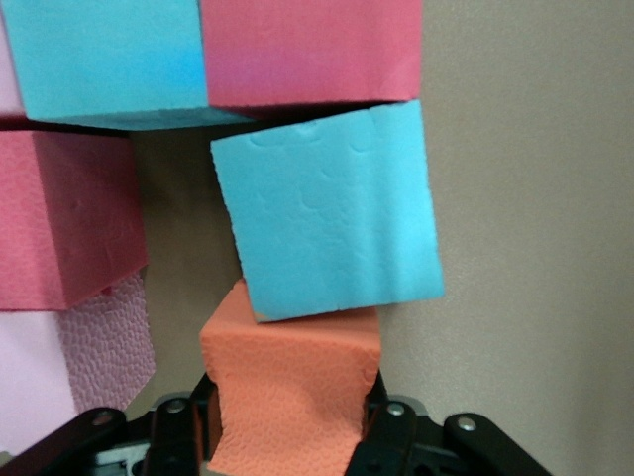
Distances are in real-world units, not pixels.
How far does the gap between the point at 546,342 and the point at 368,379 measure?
0.332ft

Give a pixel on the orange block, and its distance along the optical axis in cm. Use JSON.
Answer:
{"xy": [292, 387], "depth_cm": 13.0}

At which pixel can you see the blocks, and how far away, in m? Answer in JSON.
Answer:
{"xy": [331, 224], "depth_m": 0.114}

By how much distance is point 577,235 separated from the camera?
164 mm

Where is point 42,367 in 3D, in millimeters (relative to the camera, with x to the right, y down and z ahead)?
(-99, 44, 135)

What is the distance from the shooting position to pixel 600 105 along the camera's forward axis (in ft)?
0.497

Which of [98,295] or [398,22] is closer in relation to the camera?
[398,22]

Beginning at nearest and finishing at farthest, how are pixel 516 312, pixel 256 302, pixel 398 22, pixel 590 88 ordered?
pixel 398 22
pixel 256 302
pixel 590 88
pixel 516 312

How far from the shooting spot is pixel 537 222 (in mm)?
164

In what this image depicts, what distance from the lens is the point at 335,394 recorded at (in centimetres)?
13.0

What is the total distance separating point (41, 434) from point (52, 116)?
115 mm

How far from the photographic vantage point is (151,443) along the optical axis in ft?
0.301

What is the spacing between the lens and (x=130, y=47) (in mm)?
107

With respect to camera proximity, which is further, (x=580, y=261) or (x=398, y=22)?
(x=580, y=261)

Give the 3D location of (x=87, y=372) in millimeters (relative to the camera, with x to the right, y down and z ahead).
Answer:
(-90, 50, 147)

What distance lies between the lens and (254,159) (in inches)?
4.39

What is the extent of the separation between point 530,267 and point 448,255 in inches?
1.43

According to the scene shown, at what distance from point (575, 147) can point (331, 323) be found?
0.123m

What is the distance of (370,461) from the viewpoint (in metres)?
0.086
